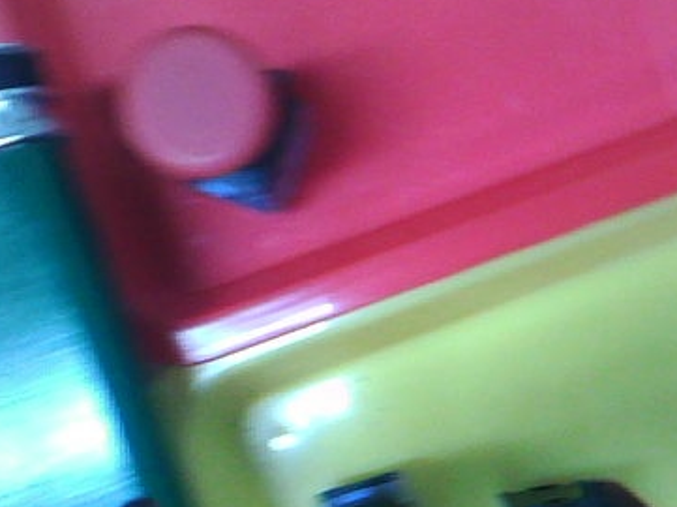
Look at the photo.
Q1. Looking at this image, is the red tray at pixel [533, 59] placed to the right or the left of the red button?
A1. right

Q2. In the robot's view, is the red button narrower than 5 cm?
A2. yes

